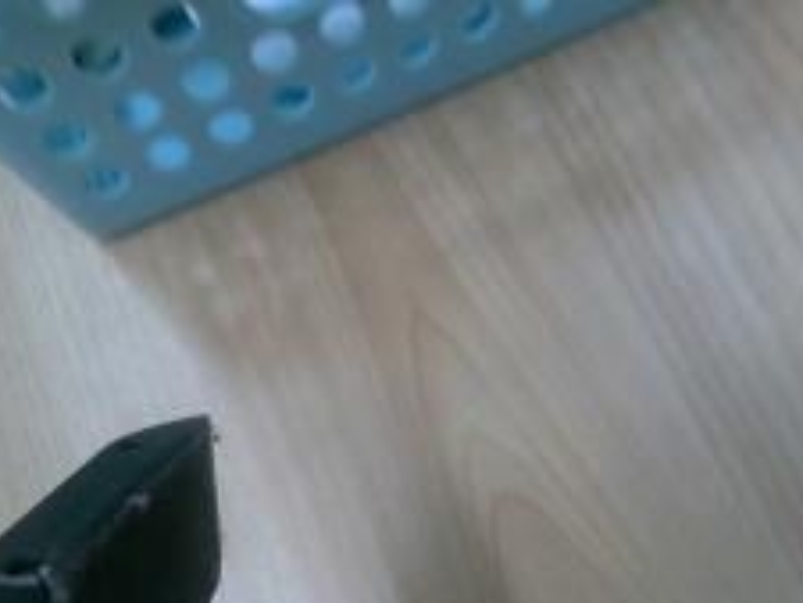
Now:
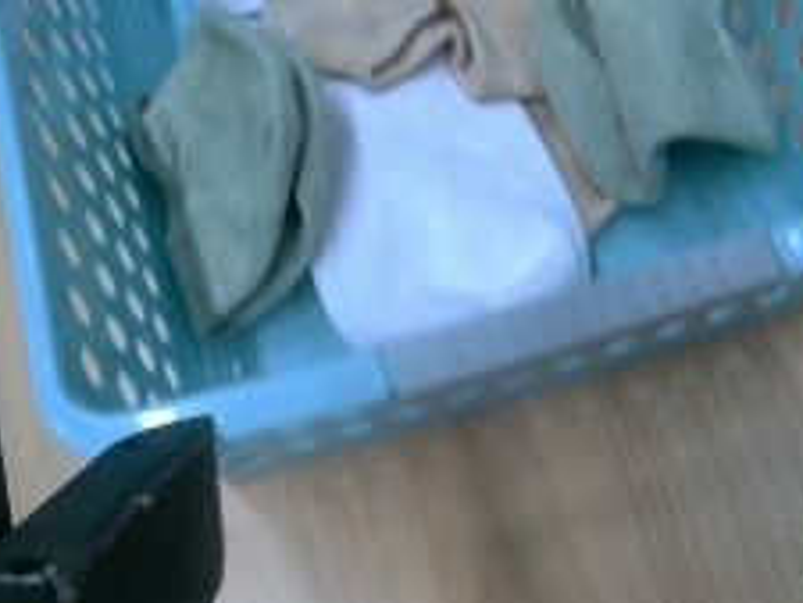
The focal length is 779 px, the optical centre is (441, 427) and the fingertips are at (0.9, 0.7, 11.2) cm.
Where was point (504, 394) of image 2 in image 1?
[411, 86]
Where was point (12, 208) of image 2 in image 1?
out of view
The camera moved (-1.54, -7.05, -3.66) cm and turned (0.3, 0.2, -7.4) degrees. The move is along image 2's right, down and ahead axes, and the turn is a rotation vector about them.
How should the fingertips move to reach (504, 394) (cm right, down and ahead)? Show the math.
Same point in image 1: (411, 86)
Lens distortion: small
Corrected for the turn = (411, 86) rotated by (-0.3, -0.2, 7.4) degrees = (452, 90)
Parallax in y = 90 - 394 = -304 px
Pixels from centre = 90 - 427 = -337 px
Depth = (focal length · move down - pixels from centre · move ahead) / parallax = (779 · (-7.05) - (-337) · (-3.66)) / (-304) = (-5491.95 - 1233.42) / (-304) = -6725.37 / (-304) = 22.1 cm
Right of the camera = (x - centre x) · depth / focal length = (504 - 441) · 22.1 / 779 = 1.8 cm
Down from the camera = (y - centre y) · depth / focal length = (394 - 427) · 22.1 / 779 = -0.9 cm
Offset = (right, down, depth) - fingertips = (1.8, -0.9, 22.1) - (0.9, 0.7, 11.2) = (0.9, -1.6, 10.9) cm
Would closing now pinch that exact spot? no
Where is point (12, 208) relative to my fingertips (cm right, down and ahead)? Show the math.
Same point in image 1: out of view, so can't triangulate
Depth by eye ≈ 16.1 cm
Right of the camera = (x - centre x) · depth / focal length = (12 - 441) · 16.1 / 779 = -8.9 cm
Down from the camera = (y - centre y) · depth / focal length = (208 - 427) · 16.1 / 779 = -4.5 cm
Offset = (right, down, depth) - fingertips = (-8.9, -4.5, 16.1) - (0.9, 0.7, 11.2) = (-9.8, -5.2, 4.9) cm
Would closing now pinch that exact spot? no
